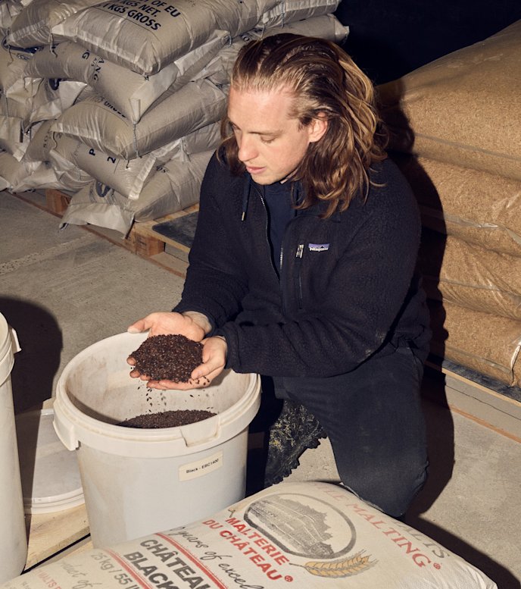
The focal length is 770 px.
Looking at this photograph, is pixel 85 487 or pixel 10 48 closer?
pixel 85 487

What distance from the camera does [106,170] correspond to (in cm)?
323

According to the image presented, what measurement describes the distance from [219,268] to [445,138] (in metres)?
0.77

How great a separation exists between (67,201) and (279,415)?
2.04m

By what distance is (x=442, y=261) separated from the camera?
2.32 metres

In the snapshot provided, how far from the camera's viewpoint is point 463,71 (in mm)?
2256

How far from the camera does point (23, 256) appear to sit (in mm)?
3307

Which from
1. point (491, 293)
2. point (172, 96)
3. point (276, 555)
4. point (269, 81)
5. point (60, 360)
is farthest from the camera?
point (172, 96)

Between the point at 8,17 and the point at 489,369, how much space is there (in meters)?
2.78

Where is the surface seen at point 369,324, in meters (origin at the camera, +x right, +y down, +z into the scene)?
(0.24, 0.06, 1.65)

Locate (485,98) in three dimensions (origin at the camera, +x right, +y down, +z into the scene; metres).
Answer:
(0.62, -0.54, 2.11)

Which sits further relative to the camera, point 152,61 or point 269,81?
point 152,61

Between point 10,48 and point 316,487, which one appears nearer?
point 316,487

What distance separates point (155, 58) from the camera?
2.90 metres

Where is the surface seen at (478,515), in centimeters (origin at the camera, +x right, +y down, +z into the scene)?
(57, 58, 201)

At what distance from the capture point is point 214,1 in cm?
304

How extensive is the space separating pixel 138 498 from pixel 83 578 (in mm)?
315

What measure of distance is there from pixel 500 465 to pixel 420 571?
102cm

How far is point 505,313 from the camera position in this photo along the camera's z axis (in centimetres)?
225

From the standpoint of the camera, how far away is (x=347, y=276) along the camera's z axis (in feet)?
5.43

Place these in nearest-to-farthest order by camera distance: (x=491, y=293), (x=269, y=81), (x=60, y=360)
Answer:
(x=269, y=81) < (x=491, y=293) < (x=60, y=360)

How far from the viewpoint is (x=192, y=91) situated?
126 inches

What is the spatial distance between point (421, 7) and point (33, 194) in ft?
6.91
